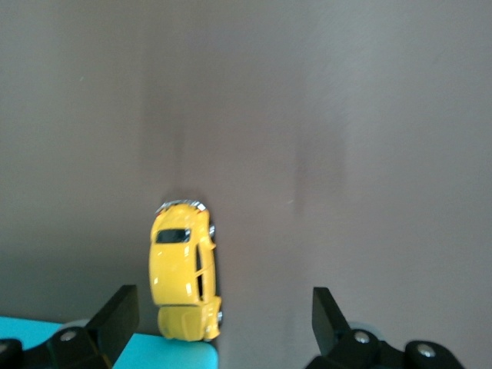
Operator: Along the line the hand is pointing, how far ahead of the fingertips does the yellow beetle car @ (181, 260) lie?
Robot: About 4 centimetres.
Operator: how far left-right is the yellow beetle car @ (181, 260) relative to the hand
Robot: Left by 3 centimetres.
